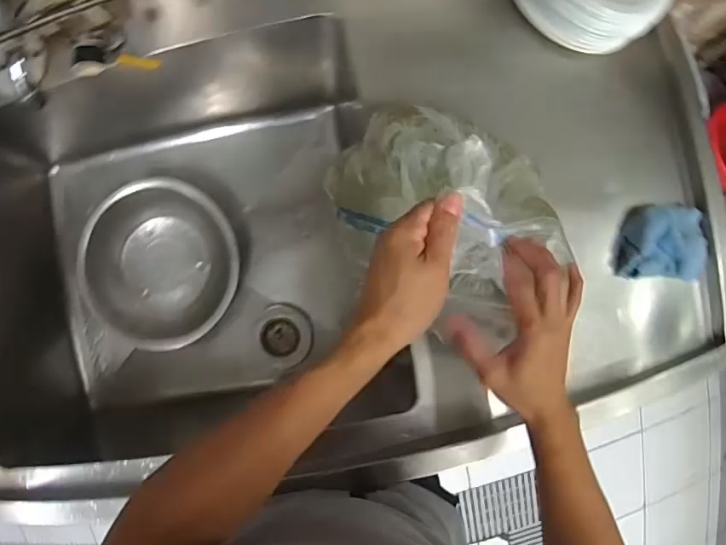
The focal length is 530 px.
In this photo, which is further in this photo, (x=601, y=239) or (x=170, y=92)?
(x=170, y=92)

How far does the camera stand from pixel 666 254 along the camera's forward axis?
617 millimetres

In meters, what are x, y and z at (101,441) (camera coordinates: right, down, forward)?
(-0.512, 0.339, 0.908)

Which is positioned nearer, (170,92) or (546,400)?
(546,400)

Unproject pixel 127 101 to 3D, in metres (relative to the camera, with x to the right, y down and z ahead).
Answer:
(-0.444, -0.320, 0.882)

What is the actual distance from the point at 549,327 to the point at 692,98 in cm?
45.7

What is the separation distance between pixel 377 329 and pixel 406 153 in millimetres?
180

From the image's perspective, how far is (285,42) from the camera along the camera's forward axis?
0.68 m

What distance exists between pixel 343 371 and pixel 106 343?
2.446 ft

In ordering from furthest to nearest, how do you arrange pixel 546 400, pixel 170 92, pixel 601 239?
pixel 170 92, pixel 601 239, pixel 546 400

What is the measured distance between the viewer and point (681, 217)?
24.13 inches

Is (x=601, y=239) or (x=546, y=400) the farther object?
(x=601, y=239)

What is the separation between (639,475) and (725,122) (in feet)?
3.80

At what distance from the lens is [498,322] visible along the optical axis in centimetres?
50.7

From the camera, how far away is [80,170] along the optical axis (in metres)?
0.88

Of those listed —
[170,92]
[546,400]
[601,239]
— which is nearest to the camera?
[546,400]

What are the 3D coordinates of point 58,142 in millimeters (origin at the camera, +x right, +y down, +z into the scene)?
(-596, -250, 879)

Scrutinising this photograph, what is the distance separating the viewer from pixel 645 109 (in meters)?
0.63

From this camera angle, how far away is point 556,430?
43.9 cm

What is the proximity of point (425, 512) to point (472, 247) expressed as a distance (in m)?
0.32

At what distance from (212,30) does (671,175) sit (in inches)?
26.15

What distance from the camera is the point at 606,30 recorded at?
1.885 ft

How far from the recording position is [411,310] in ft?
1.27
